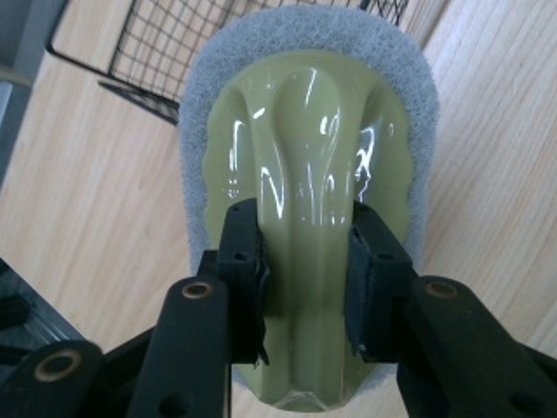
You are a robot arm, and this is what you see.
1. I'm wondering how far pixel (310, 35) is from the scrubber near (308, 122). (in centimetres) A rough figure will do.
Close to 4 centimetres.
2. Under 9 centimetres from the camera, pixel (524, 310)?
no
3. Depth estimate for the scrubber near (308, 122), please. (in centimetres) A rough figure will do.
About 9 centimetres from the camera.
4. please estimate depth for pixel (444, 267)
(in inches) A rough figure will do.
Depth: 9 inches.
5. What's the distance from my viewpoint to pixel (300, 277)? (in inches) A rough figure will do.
It's roughly 4 inches from the lens.
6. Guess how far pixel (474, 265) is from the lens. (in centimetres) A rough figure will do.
23 centimetres or so.
